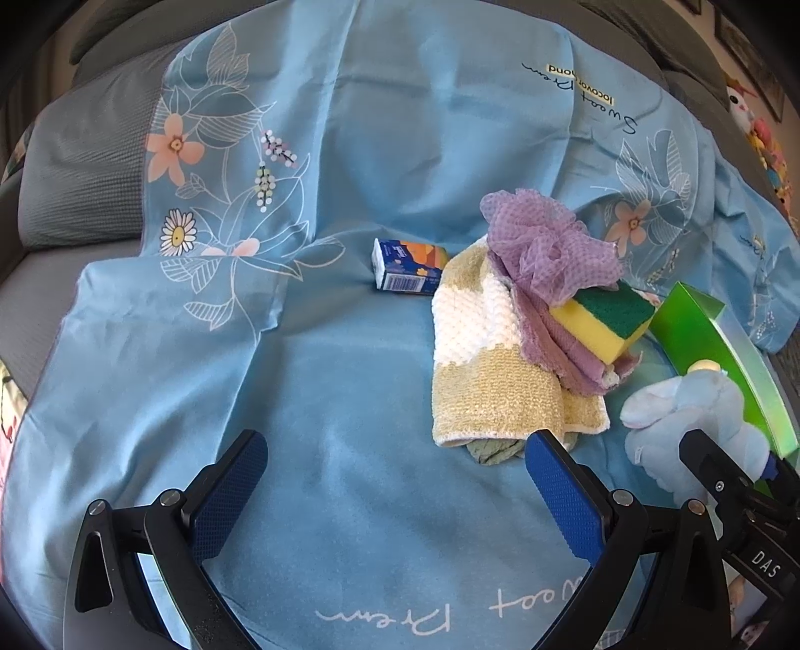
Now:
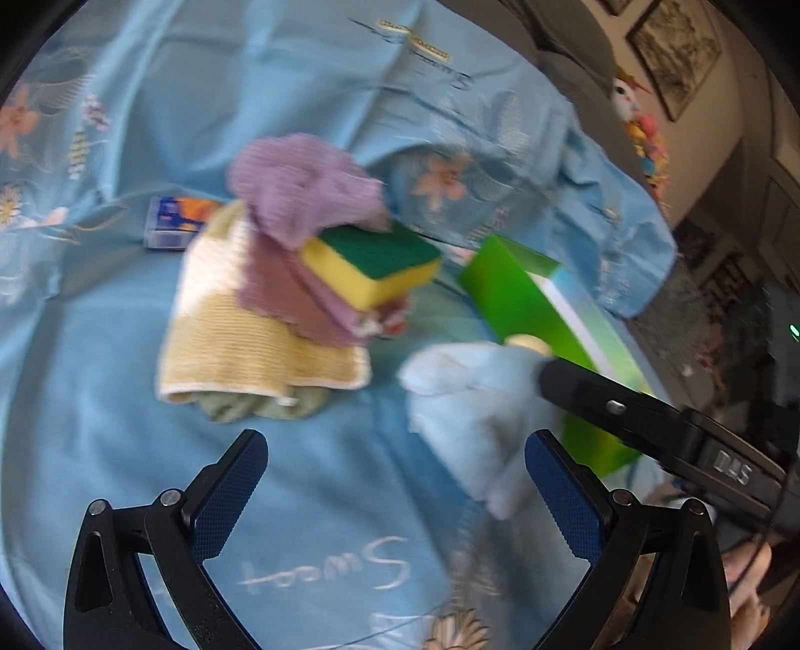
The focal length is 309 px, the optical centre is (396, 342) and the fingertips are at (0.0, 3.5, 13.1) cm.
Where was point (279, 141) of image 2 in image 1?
[516, 198]
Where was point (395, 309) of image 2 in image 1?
[628, 361]
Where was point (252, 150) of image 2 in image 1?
[507, 207]
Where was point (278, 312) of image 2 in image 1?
[554, 366]
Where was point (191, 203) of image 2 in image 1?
[416, 248]
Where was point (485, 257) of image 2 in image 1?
[672, 304]
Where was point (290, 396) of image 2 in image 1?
[566, 442]
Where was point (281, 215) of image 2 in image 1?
[547, 275]
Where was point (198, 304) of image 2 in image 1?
[479, 355]
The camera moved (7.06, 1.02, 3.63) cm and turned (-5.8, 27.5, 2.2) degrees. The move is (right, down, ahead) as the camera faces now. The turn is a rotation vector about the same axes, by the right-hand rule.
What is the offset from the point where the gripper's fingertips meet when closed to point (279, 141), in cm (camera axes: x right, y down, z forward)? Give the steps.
Match in image 1: (516, 198)
Lens distortion: too large to triangulate
Depth: about 17.3 cm
Right of the camera: about -8.3 cm
Down from the camera: about -14.2 cm
Offset = (right, down, depth) - fingertips = (-8.3, -14.2, 17.3) - (0.0, 3.5, 13.1) = (-8.3, -17.7, 4.2) cm
Between the fingers? no
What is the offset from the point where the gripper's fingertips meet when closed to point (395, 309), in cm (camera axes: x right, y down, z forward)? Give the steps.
Match in image 1: (628, 361)
Lens distortion: too large to triangulate
Depth: about 20.8 cm
Right of the camera = (x - centre x) * depth / focal length = (395 - 396) * 20.8 / 309 = -0.1 cm
Down from the camera = (y - centre y) * depth / focal length = (309 - 342) * 20.8 / 309 = -2.2 cm
Offset = (right, down, depth) - fingertips = (-0.1, -2.2, 20.8) - (0.0, 3.5, 13.1) = (-0.1, -5.7, 7.7) cm
Between the fingers? no
